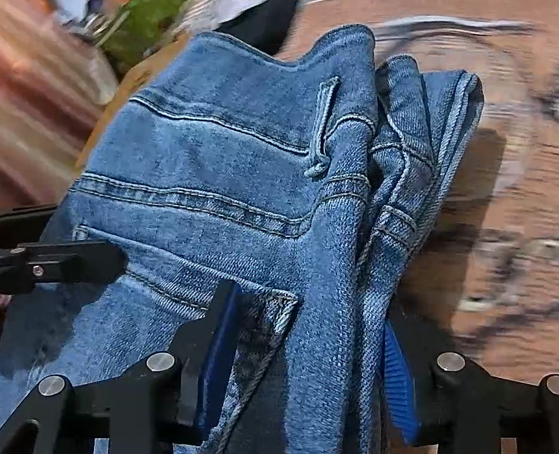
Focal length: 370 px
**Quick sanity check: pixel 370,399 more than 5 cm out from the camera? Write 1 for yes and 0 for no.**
1

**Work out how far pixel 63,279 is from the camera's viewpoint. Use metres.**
About 0.151 m.

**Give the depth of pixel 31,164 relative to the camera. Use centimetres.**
About 145.6 cm.

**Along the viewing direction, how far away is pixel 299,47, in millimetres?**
About 292 mm.

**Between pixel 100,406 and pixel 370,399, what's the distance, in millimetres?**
About 73 mm.

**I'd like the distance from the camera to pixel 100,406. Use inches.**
About 2.6 in.

